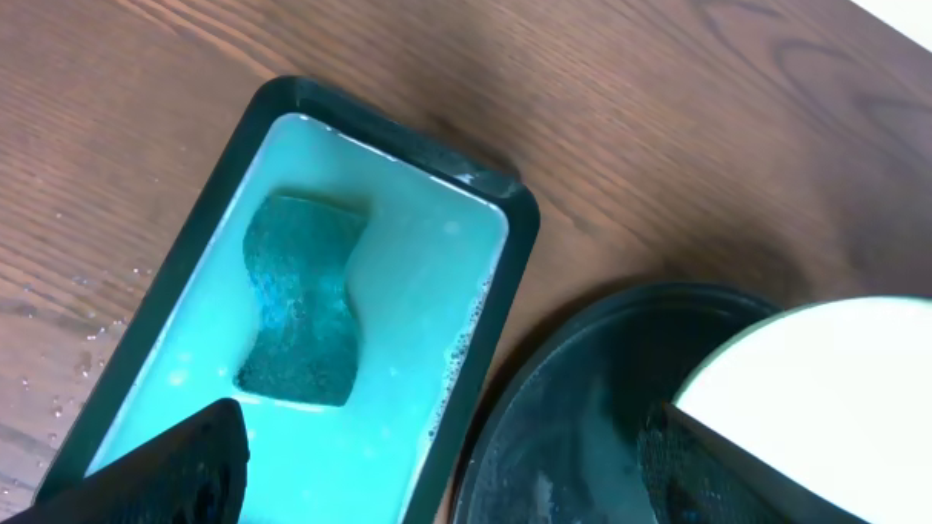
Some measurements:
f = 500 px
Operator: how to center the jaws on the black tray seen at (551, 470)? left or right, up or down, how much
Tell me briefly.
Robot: Correction is 0.072 m right and 0.204 m down.
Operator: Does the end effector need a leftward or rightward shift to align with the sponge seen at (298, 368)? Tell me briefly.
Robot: Left, no doubt.
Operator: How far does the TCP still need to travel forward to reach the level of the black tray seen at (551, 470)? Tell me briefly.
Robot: The black tray seen at (551, 470) is 0.161 m ahead.
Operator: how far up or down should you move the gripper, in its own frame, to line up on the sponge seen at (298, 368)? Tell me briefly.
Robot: It's 0.109 m down.
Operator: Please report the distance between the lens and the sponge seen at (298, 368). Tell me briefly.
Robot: Close to 0.278 m.
